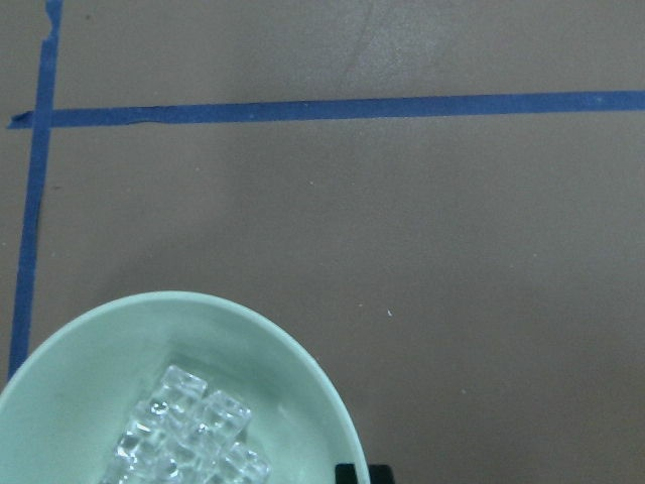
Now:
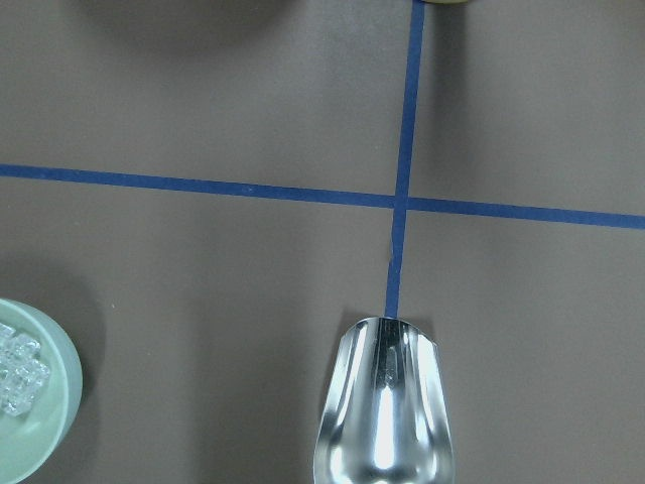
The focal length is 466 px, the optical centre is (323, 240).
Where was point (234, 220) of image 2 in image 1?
[579, 149]
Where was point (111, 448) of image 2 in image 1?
out of view
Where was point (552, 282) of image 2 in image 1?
out of view
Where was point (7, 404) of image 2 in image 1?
out of view
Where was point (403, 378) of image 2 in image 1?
out of view
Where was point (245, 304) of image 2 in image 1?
[622, 285]
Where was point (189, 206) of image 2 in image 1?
[500, 135]
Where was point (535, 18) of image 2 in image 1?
out of view
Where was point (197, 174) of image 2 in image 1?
[505, 86]
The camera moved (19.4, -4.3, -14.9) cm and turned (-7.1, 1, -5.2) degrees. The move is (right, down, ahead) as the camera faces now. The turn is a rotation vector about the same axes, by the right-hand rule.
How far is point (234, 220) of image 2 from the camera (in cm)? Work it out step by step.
Same point in image 1: (579, 149)
Lens distortion: small
Without the rotation = (579, 149) rotated by (7.1, -1, 5.2) degrees = (586, 113)
Parallax in x = 586 - 234 = 352 px
Pixels from centre = 586 - 323 = 263 px
Depth = (focal length * move right - pixels from centre * move ahead) / parallax = (466 * 19.4 - 263 * (-14.9)) / 352 = (9040.4 - (-3918.7)) / 352 = 12959.1 / 352 = 36.8 cm
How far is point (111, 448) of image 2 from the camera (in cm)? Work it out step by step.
Same point in image 1: out of view, so can't triangulate
Depth ≈ 37.1 cm
